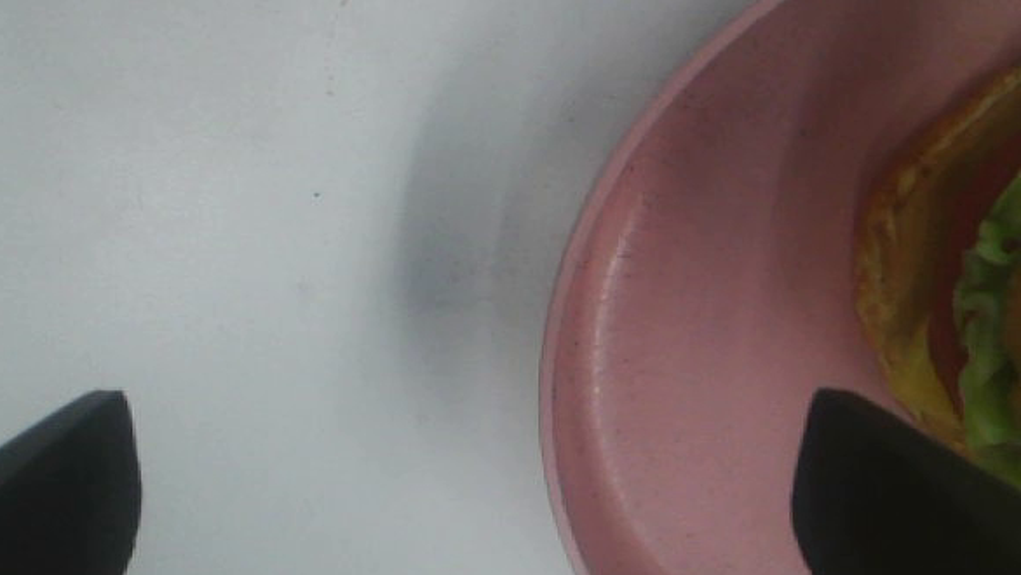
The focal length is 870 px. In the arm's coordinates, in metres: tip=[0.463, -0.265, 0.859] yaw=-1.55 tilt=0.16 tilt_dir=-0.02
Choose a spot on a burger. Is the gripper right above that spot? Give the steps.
Burger: at (938, 239)
Going straight down, the gripper lands at: (453, 274)
Error right in the image ≈ 0.101 m
Error up in the image ≈ 0.016 m
Image right, in the arm's axes = (cos(yaw), sin(yaw)) = (cos(-1.55), sin(-1.55)) = (0.021, -1.000)
Image up, in the arm's axes = (-sin(yaw), cos(yaw)) = (1.000, 0.021)
Move = error right × image right + error up × image up = 0.101 × (0.021, -1.000) + 0.016 × (1.000, 0.021) = (0.018, -0.101) m
Target = tip + move = (0.463, -0.265) + (0.018, -0.101) = (0.481, -0.366) m
Distance to move = √(0.018² + (-0.101)²) = 0.103 m
Lined up (within 0.02 m)? 0.103 ≥ 0.02, so no
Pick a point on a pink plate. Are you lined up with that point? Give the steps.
Pink plate: at (701, 314)
Going straight down, the gripper lands at: (453, 274)
Error right in the image ≈ 0.063 m
Error up in the image ≈ -0.010 m
Image right, in the arm's axes = (cos(yaw), sin(yaw)) = (cos(-1.55), sin(-1.55)) = (0.021, -1.000)
Image up, in the arm's axes = (-sin(yaw), cos(yaw)) = (1.000, 0.021)
Move = error right × image right + error up × image up = 0.063 × (0.021, -1.000) + (-0.010) × (1.000, 0.021) = (-0.009, -0.063) m
Target = tip + move = (0.463, -0.265) + (-0.009, -0.063) = (0.454, -0.328) m
Distance to move = √((-0.009)² + (-0.063)²) = 0.064 m
Lined up (within 0.02 m)? 0.064 ≥ 0.02, so no
